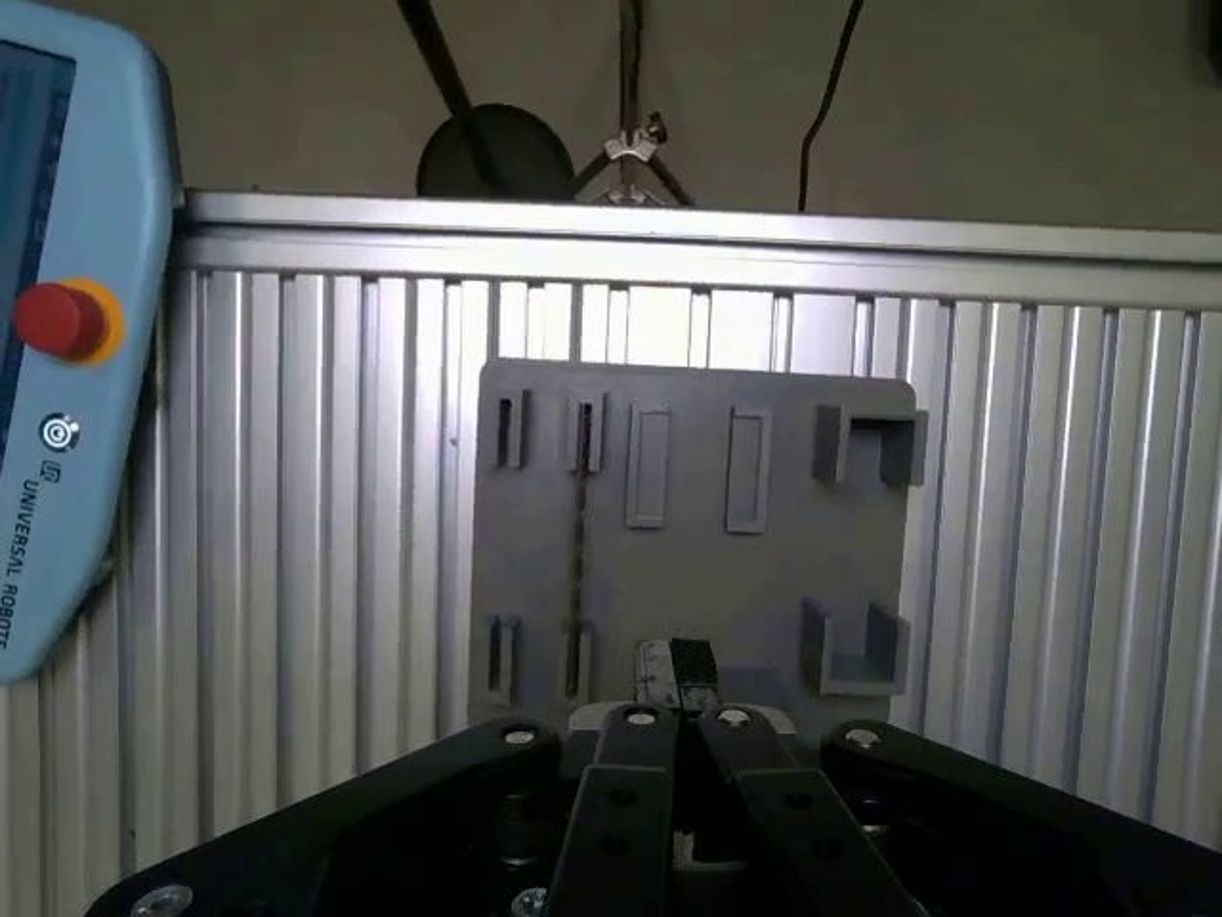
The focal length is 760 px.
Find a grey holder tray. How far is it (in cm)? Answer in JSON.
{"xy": [697, 575], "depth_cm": 36.1}
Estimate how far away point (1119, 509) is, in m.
0.37
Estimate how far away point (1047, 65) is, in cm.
112.3
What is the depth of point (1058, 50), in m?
1.12
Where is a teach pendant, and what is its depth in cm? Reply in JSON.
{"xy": [58, 325], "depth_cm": 30.3}
